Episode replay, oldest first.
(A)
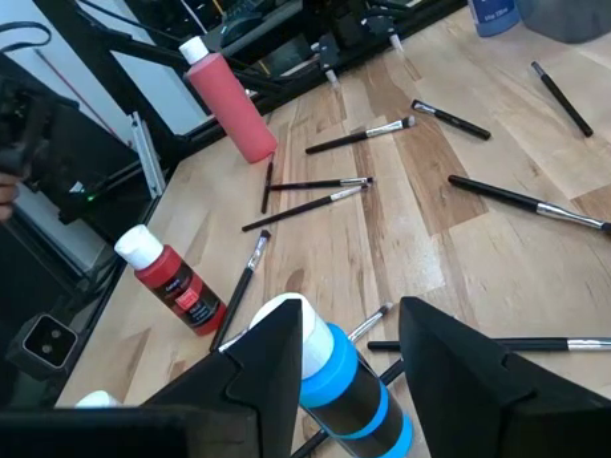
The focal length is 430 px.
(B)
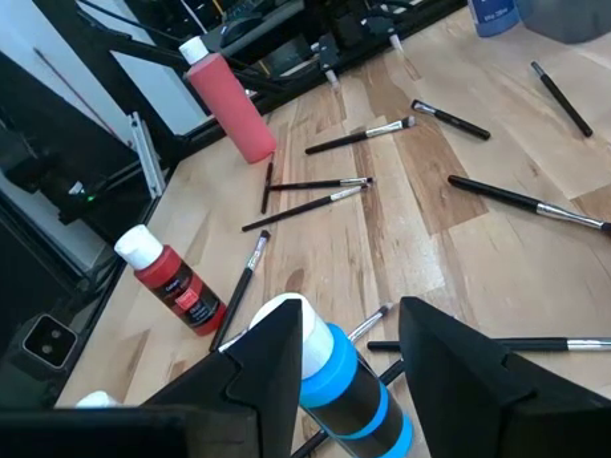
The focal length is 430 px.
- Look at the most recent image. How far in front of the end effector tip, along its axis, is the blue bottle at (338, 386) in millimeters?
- 42 mm
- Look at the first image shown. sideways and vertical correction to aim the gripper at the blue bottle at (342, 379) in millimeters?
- 1 mm left, 55 mm down
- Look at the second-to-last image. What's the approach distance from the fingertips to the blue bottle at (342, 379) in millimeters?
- 43 mm
